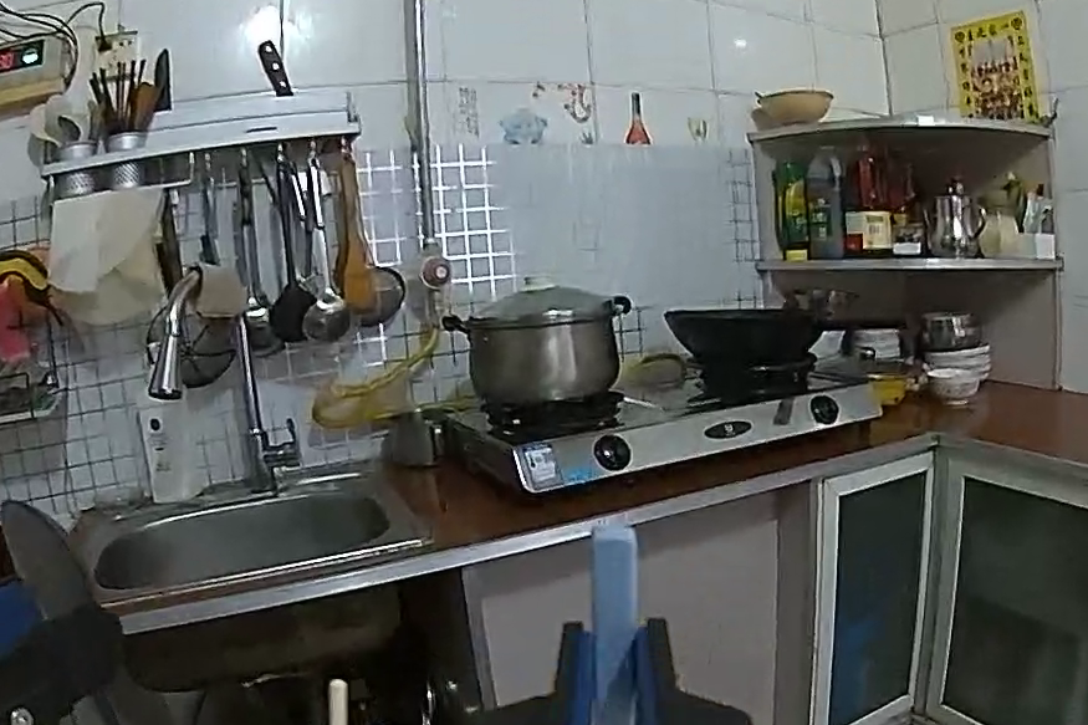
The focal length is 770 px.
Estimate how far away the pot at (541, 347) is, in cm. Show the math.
Real size ≈ 17.5 cm
Edges: (534, 290), (548, 402)
Size in the image = √((548 − 534)² + (402 − 290)²) = 113 px
Depth = focal length × real size / size in the image = 770 × 17.5 / 113 = 119.2 cm
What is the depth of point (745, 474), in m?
1.151
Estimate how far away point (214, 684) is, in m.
0.900
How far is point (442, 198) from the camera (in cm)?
141.6
